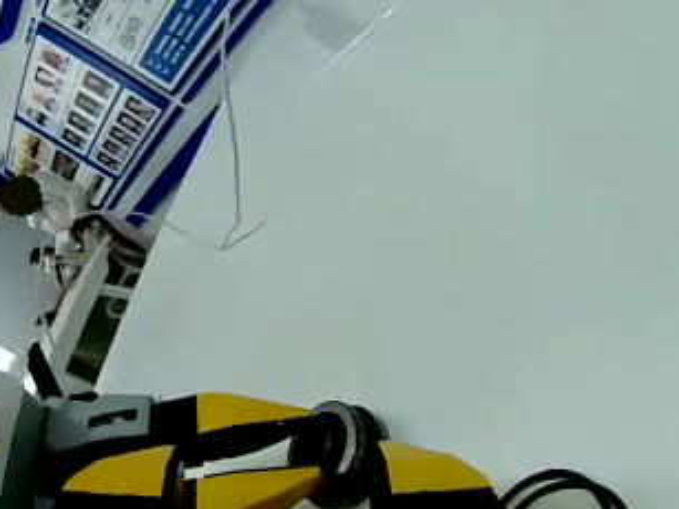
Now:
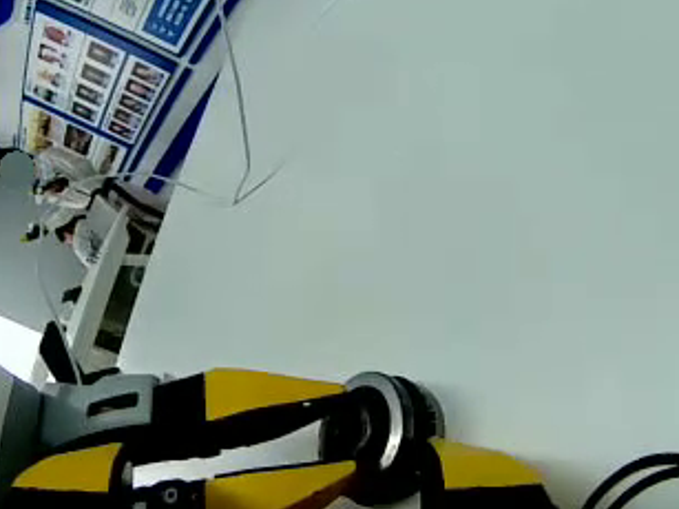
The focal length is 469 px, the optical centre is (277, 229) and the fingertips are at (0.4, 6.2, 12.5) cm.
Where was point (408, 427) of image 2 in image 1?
[360, 446]
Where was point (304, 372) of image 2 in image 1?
[278, 399]
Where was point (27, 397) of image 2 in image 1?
[34, 407]
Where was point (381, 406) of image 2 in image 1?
[340, 428]
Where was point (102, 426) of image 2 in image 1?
[104, 435]
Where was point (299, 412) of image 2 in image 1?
[274, 430]
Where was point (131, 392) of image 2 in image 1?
[130, 408]
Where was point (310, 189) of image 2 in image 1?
[295, 245]
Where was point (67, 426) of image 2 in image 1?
[68, 434]
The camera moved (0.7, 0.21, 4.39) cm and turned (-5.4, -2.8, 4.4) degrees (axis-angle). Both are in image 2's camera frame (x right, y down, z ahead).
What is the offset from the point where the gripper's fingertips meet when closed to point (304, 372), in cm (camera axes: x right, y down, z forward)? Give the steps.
In image 1: (278, 399)
Lens distortion: too large to triangulate
Depth by eye ≈ 21.4 cm
Right of the camera ≈ 1.3 cm
Down from the camera ≈ 6.8 cm
From the fingertips = (right, down, depth) − fingertips = (1.3, 6.8, 21.4) − (0.4, 6.2, 12.5) = (0.9, 0.6, 8.9) cm
Would closing now pinch that exact spot? no
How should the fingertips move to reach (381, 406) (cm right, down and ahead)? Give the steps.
In image 1: (340, 428)
Lens distortion: too large to triangulate
Depth by eye ≈ 13.2 cm
Right of the camera ≈ 3.2 cm
Down from the camera ≈ 5.3 cm
From the fingertips = (right, down, depth) − fingertips = (3.2, 5.3, 13.2) − (0.4, 6.2, 12.5) = (2.8, -0.9, 0.7) cm
Would closing now pinch that exact spot? maybe
